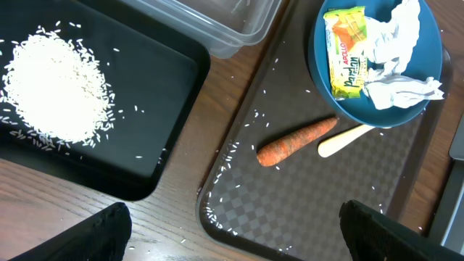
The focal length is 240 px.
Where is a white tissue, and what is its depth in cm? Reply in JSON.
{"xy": [400, 91], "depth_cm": 32.0}
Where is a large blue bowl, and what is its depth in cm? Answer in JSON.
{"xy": [424, 66], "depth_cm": 33.5}
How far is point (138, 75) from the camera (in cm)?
27.9
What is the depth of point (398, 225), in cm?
6.9
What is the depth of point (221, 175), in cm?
30.4
